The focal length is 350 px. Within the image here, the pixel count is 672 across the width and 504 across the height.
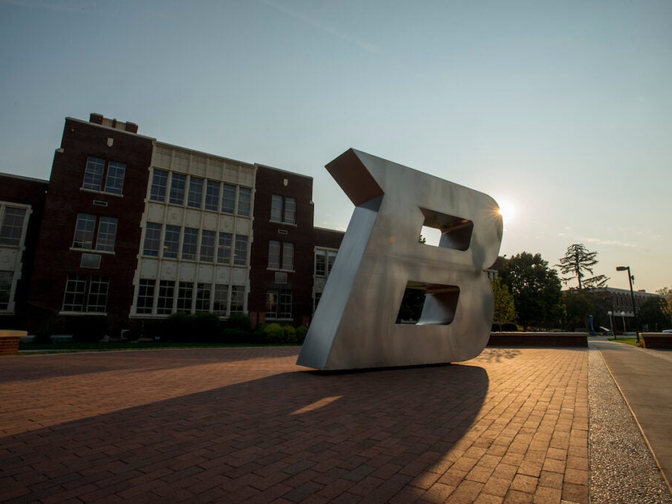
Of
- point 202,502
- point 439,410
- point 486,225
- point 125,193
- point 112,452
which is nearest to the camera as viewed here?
point 202,502

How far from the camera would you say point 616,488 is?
2.87 metres

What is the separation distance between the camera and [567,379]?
8611mm

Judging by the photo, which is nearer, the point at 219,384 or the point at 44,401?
the point at 44,401

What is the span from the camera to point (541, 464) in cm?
338

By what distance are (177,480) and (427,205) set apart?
28.8ft

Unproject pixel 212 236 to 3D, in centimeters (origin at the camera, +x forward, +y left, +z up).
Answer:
(2692, 935, 115)

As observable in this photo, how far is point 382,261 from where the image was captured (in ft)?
30.4

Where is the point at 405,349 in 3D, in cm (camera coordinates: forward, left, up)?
(979, -197, -274)

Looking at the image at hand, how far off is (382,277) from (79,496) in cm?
735

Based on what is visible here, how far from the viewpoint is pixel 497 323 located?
30691mm

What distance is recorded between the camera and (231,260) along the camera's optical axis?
2706cm

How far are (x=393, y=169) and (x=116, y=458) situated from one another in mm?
8474

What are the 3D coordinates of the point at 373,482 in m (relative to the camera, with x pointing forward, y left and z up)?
(3.02, -0.33, -1.99)

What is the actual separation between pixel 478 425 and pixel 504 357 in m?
11.3

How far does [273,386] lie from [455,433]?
417 cm

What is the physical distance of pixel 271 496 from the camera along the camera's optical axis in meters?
2.75

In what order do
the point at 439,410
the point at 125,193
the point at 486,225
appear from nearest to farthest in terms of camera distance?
1. the point at 439,410
2. the point at 486,225
3. the point at 125,193

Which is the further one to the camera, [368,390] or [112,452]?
[368,390]

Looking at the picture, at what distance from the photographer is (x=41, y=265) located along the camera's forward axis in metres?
21.4

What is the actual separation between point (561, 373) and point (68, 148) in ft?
94.5

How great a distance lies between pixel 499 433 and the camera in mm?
4342

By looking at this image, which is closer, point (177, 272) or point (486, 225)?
point (486, 225)
